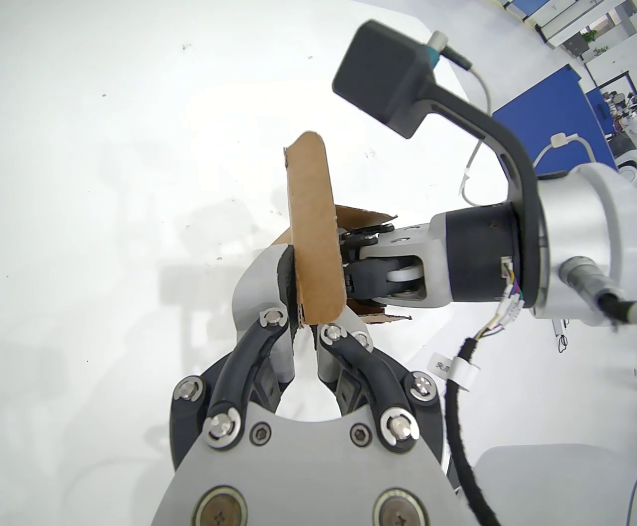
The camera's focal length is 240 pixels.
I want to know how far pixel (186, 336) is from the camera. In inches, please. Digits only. 8
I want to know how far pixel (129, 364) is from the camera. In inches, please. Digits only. 7
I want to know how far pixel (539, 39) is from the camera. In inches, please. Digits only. 142
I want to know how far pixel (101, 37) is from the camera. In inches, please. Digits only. 9
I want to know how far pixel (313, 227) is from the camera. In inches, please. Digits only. 4
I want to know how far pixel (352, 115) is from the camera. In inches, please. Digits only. 14
